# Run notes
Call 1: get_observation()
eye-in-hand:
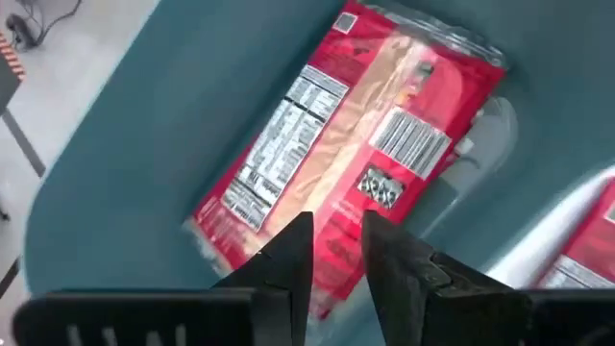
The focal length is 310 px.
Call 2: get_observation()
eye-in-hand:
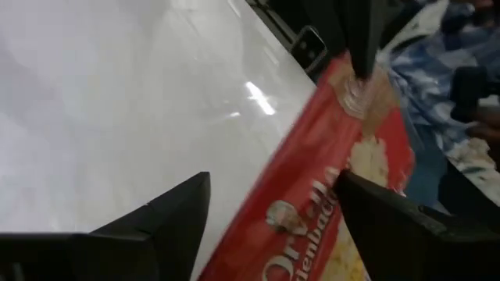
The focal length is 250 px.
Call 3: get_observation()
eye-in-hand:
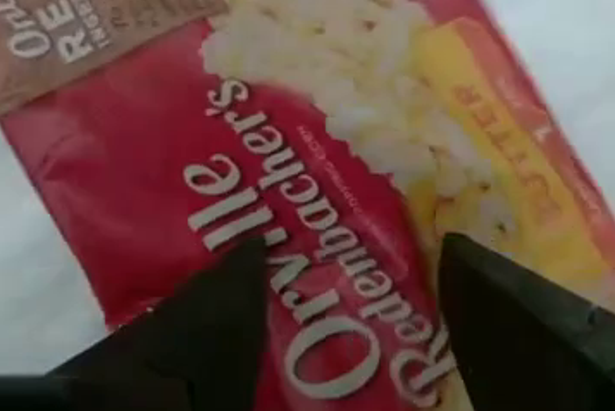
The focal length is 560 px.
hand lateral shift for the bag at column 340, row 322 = 0.3 centimetres to the left.
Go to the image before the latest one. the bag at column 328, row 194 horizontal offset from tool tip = 2.0 centimetres to the right.
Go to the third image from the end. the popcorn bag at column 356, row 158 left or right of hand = Right.
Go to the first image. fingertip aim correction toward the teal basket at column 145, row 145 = 10.7 centimetres to the left, 1.1 centimetres up.
